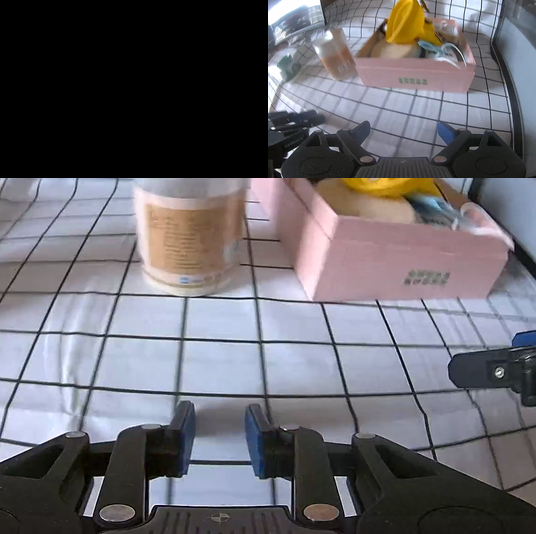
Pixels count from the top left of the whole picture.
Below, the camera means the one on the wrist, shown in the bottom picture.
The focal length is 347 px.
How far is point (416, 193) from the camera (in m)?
0.232
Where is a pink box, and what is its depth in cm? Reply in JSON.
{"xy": [393, 256], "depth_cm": 21.2}
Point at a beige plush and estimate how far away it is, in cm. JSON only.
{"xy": [376, 204], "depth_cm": 23.2}
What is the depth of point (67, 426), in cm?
16.0
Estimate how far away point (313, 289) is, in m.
0.229
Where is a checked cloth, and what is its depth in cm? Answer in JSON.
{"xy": [171, 358], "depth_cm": 19.6}
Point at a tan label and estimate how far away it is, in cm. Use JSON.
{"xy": [190, 215], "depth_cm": 18.7}
